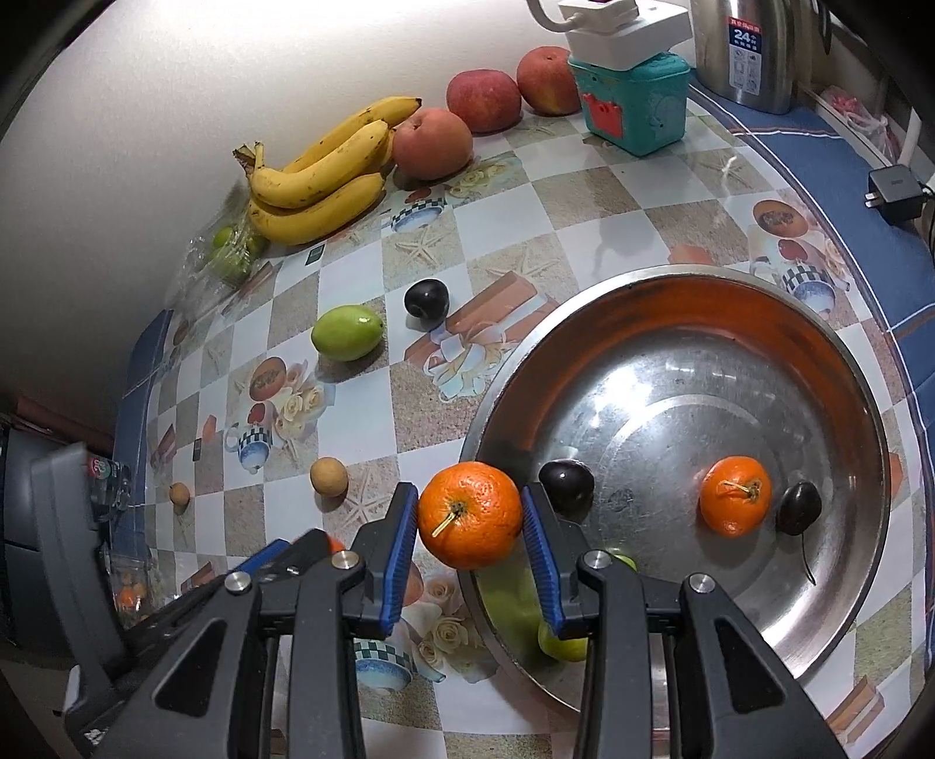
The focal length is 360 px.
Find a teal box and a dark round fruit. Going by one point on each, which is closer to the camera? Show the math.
Teal box: pixel (644, 125), depth ≈ 18.8 cm
Dark round fruit: pixel (426, 299), depth ≈ 22.1 cm
Depths: 18.8 < 22.1
Closer: teal box
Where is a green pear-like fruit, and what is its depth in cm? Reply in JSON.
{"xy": [345, 333], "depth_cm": 22.5}
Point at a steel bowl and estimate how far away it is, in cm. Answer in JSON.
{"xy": [664, 372], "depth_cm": 17.4}
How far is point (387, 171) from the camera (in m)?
0.32
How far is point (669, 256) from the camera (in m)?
0.19
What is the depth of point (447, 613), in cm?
17.9
